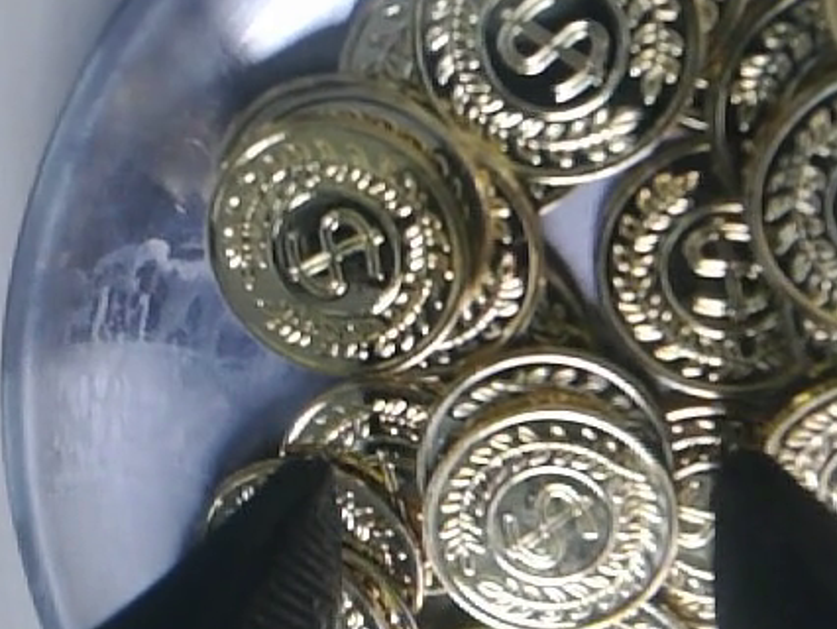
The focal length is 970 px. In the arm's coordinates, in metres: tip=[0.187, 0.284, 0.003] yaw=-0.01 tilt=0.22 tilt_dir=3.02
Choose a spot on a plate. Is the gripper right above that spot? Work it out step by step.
Plate: pixel (146, 319)
Where the gripper would land: (541, 490)
Error right in the image ≈ -0.056 m
Error up in the image ≈ 0.018 m
Image right, in the arm's axes = (cos(yaw), sin(yaw)) = (cos(-0.01), sin(-0.01)) = (1.000, -0.010)
Image up, in the arm's axes = (-sin(yaw), cos(yaw)) = (0.010, 1.000)
Move = error right × image right + error up × image up = -0.056 × (1.000, -0.010) + 0.018 × (0.010, 1.000) = (-0.056, 0.019) m
Goal = tip + move = (0.187, 0.284) + (-0.056, 0.019) = (0.131, 0.303) m
Distance to move = √((-0.056)² + 0.019²) = 0.059 m
Lined up (within 0.02 m)? 0.059 ≥ 0.02, so no
